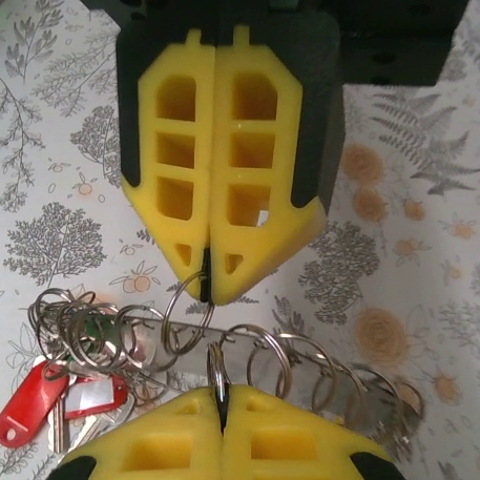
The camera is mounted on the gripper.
<question>A point one quarter of the way from the red tag at (100, 394) toward the red-tagged key at (20, 420) lies on which side of the red tag at (100, 394), right or left?</question>
<answer>Left</answer>
<question>If a tape measure were stretched from the red tag at (100, 394) to the red-tagged key at (20, 420), which way would it unroll in the image, left or right?</question>
<answer>Left</answer>
